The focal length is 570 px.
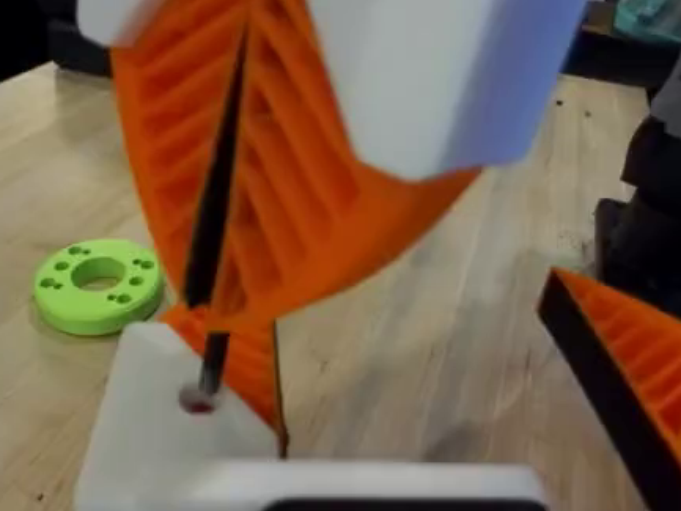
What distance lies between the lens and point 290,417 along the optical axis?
34.2 centimetres

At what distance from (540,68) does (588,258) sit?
1.522 ft

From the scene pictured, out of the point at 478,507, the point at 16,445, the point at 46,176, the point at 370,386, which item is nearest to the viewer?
the point at 478,507

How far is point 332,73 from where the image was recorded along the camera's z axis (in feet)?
0.305

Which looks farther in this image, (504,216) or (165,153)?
(504,216)

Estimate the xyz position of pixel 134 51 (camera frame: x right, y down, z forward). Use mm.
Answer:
(-48, -48, 129)

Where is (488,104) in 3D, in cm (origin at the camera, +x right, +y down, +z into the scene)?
(2.1, -2.2, 8.6)

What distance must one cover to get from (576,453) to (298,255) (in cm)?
30.2

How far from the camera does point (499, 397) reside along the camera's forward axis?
0.378 meters

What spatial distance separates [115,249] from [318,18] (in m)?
0.363

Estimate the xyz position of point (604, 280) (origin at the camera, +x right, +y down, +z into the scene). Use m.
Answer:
(0.206, 0.020, 0.479)

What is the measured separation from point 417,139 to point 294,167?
34mm

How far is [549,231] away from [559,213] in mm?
41

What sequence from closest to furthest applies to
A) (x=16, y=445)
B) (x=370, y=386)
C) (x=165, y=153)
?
(x=165, y=153) < (x=16, y=445) < (x=370, y=386)

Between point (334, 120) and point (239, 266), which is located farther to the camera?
point (239, 266)

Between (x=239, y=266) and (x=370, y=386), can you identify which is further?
(x=370, y=386)

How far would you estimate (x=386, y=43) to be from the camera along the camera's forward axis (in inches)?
3.33

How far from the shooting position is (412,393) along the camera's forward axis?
1.214 feet

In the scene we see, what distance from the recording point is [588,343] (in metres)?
0.148

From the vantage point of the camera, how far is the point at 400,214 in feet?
0.322

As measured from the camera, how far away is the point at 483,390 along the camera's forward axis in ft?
1.250

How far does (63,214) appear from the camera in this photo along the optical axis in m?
0.475

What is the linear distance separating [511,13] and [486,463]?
1.000 feet
